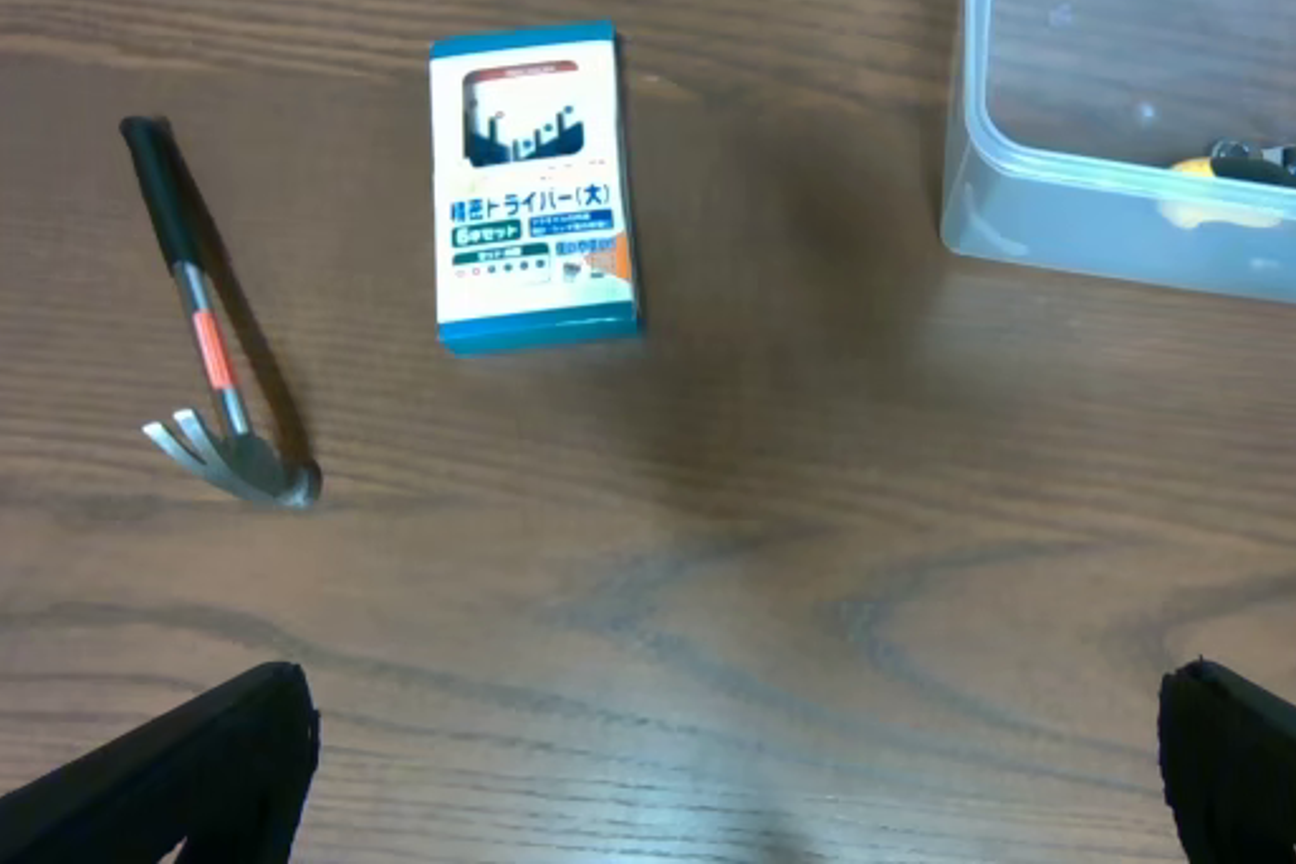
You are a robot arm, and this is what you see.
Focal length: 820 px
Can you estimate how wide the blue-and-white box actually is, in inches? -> 3.0
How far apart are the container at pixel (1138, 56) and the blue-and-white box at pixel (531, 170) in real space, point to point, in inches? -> 10.6
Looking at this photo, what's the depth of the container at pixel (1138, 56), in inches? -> 14.3
